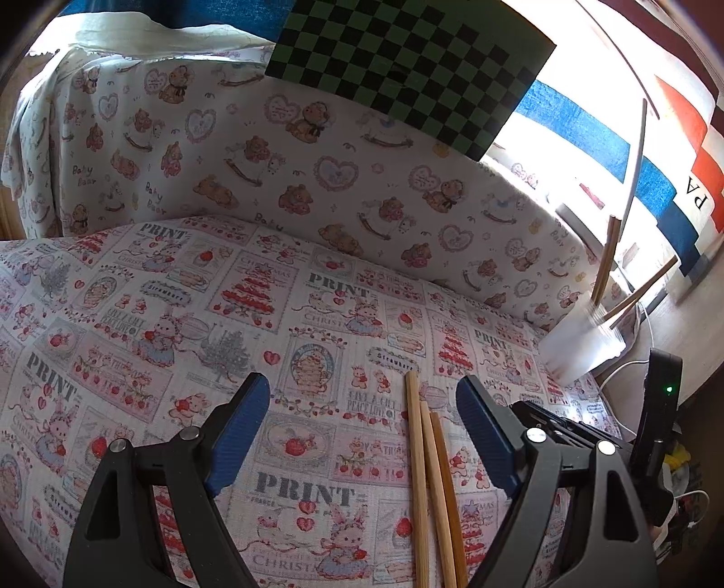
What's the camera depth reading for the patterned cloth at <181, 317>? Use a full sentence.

The patterned cloth at <181, 317> is at a depth of 15.6 centimetres.

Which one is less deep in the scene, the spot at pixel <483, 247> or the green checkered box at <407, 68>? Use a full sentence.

Checking the spot at pixel <483, 247> against the green checkered box at <407, 68>, the one with less depth is the green checkered box at <407, 68>.

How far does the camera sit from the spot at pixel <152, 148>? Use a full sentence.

Looking through the camera, the spot at pixel <152, 148> is about 17.6 centimetres away.

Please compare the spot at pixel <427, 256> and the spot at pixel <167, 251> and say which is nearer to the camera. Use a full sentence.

Between the spot at pixel <427, 256> and the spot at pixel <167, 251>, the one that comes first in depth is the spot at pixel <167, 251>.

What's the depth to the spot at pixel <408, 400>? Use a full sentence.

In camera coordinates, the spot at pixel <408, 400> has a depth of 18.1 centimetres.

